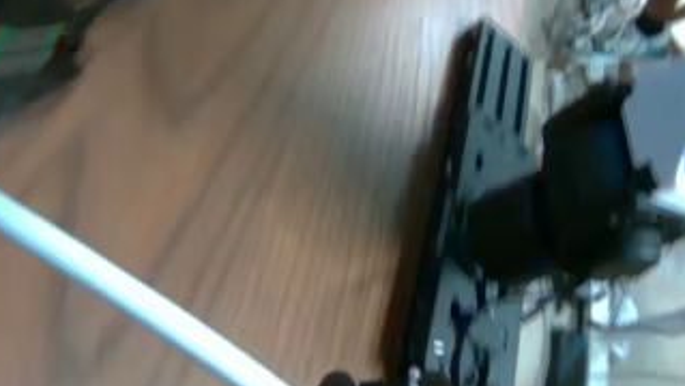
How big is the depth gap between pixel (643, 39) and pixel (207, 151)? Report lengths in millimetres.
1544 millimetres

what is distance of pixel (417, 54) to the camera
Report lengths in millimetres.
513 millimetres

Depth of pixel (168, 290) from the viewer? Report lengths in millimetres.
335 millimetres

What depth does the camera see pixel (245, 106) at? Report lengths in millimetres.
401 millimetres

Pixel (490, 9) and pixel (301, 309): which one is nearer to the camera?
pixel (301, 309)

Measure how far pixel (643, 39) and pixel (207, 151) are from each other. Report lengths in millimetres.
1848 millimetres

